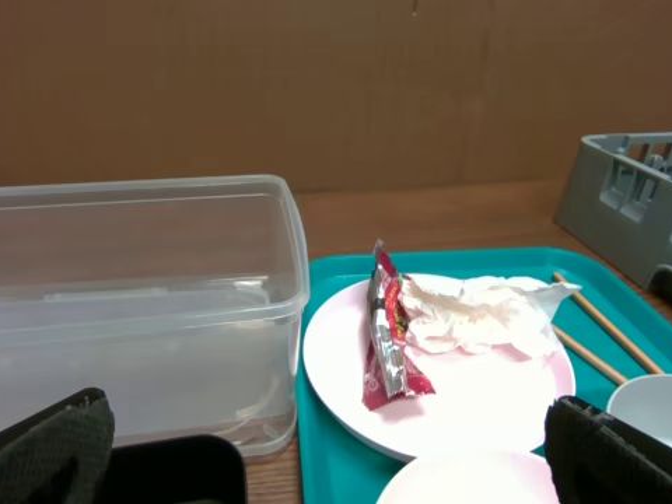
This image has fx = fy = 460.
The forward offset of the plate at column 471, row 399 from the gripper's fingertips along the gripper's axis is 0.163 m.
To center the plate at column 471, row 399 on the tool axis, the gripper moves 0.095 m right and 0.153 m down.
